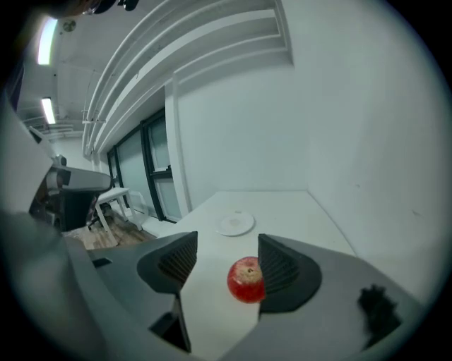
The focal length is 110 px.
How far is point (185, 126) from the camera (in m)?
0.793
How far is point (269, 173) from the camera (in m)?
0.645
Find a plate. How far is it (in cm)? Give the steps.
Location: (237, 223)
Opposite edges: (217, 223), (253, 223)
Size in pixels = 253 − 217 = 36 px
Actual size ≈ 13.3 cm
Distance = focal length × actual size ÷ size in pixels = 110 × 13.3 ÷ 36 = 40.6 cm
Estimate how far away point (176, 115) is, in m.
0.783
